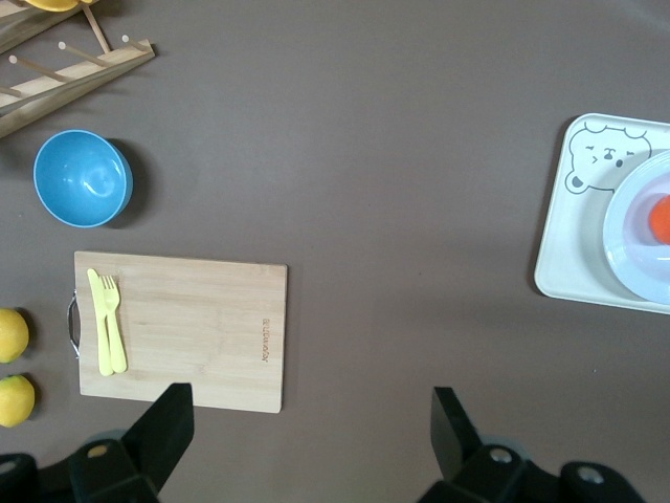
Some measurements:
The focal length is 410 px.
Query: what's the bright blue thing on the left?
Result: it's an empty blue bowl.
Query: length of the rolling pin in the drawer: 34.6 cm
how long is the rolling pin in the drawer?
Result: the rolling pin in the drawer is 34.6 cm long.
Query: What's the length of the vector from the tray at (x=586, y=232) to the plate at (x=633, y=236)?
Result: roughly 69 mm
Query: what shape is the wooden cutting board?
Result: rectangular with rounded corners
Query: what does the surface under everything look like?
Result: it's a plain, smooth grey-brown tabletop.
